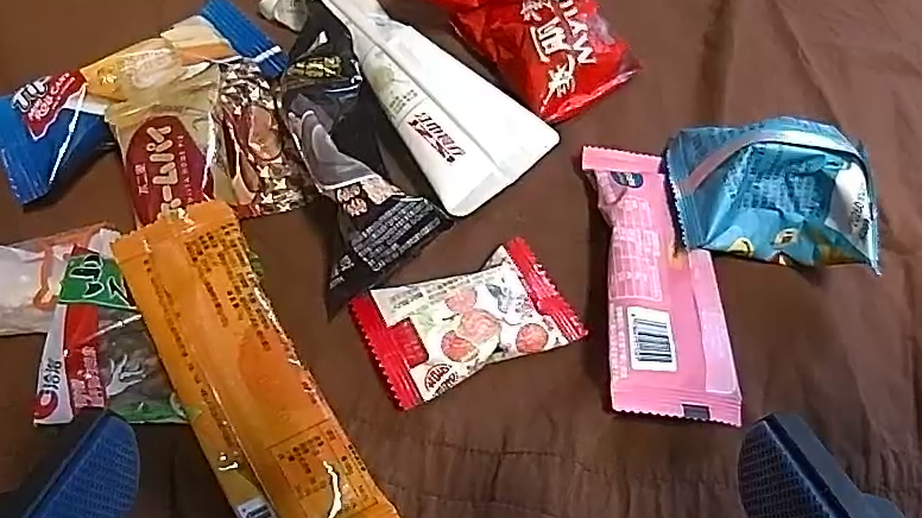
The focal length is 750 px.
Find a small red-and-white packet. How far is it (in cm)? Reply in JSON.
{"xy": [429, 335], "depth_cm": 27.0}
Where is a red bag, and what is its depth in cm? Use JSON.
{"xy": [521, 13], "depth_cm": 34.3}
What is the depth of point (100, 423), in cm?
9.8
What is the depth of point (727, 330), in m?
0.278
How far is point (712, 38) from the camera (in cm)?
40.4
